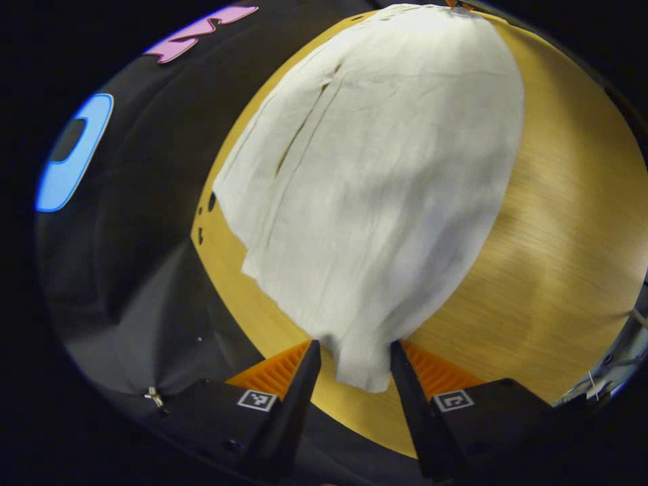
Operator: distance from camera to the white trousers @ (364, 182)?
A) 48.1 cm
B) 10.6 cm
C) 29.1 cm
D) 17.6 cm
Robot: D) 17.6 cm
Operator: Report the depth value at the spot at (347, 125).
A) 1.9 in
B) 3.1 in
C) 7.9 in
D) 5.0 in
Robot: C) 7.9 in
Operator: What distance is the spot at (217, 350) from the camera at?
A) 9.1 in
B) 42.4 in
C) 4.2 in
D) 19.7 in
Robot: D) 19.7 in
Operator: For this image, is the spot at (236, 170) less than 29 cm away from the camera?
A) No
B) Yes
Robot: A) No
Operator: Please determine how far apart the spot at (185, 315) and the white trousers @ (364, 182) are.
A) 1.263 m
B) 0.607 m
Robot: B) 0.607 m
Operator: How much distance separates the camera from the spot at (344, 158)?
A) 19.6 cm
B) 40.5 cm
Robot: A) 19.6 cm
